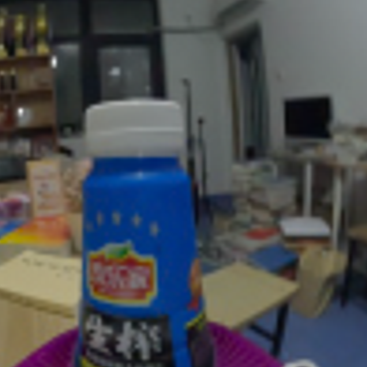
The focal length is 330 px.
[INFO] sensor-to-monitor seen at (312, 121) distance (feet): 8
[INFO] the spot at pixel (248, 230) depth (from camera) (feet): 7
[INFO] the spot at pixel (39, 65) distance to camera (feet): 9
[INFO] the spot at pixel (103, 304)/the spot at pixel (241, 5) farther from lens: spot at pixel (241, 5)
[INFO] the monitor seen at (312, 121) distance from the blue bottle seen at (136, 286) (feet): 9
[INFO] Euclidean the spot at pixel (103, 304)–the spot at pixel (241, 5) (feet): 13
[INFO] the spot at pixel (248, 230) → the spot at pixel (28, 331) length (feet): 6
[INFO] the spot at pixel (28, 331) depth estimate (feet): 1
